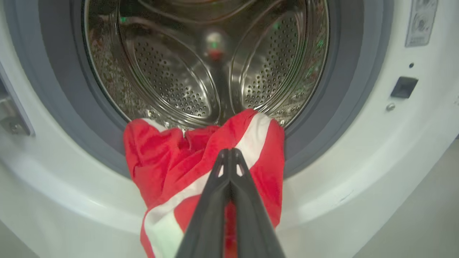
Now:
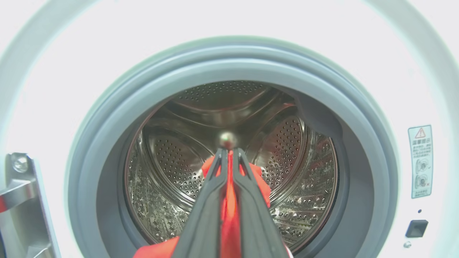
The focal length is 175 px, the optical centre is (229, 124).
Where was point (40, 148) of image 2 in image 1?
out of view
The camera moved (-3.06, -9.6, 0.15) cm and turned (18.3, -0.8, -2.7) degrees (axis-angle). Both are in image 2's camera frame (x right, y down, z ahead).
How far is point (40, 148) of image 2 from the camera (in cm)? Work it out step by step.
In image 1: out of view, so can't triangulate
Depth ≈ 14.0 cm
